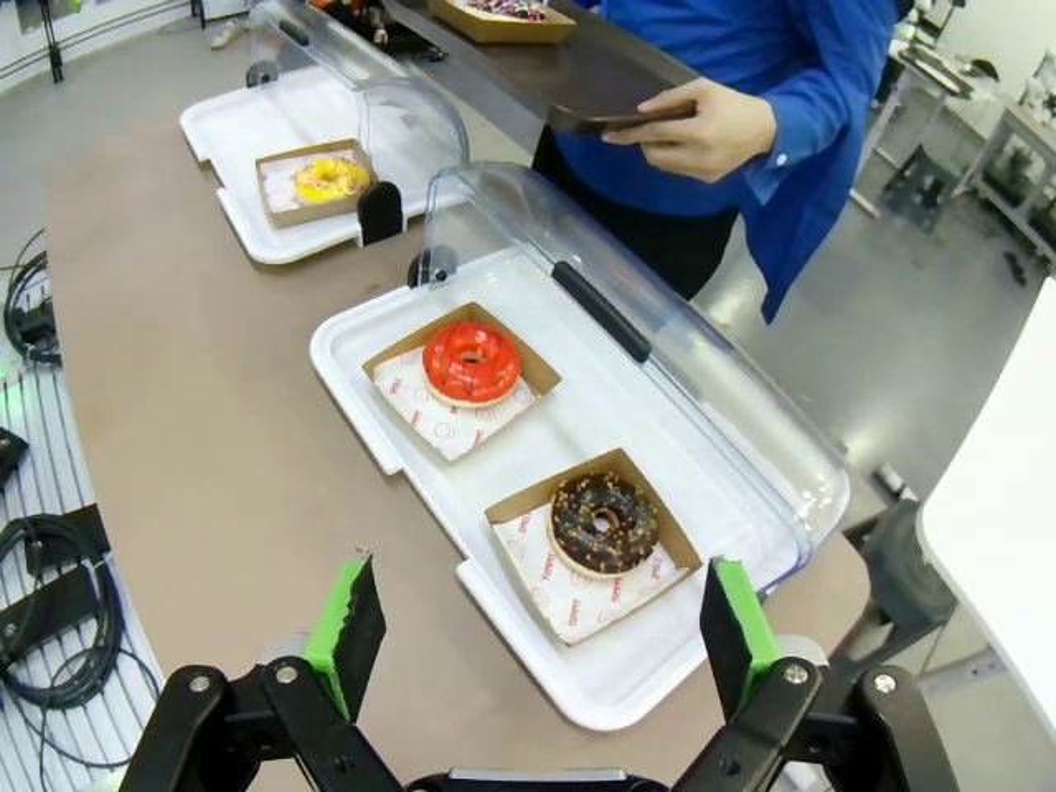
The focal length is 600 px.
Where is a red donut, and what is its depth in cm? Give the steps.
Pixel: (471, 362)
Endpoints: (427, 377), (515, 351)
Apparent size = √((515 − 427)² + (377 − 351)²) = 92 px
Physical size ≈ 8.7 cm
Distance = focal length × physical size ÷ apparent size = 600 × 8.7 ÷ 92 = 56.7 cm
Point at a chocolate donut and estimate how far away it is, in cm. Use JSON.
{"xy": [591, 499], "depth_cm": 49.5}
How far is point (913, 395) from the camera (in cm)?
202.8
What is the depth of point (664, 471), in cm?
55.8
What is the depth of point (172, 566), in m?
0.430
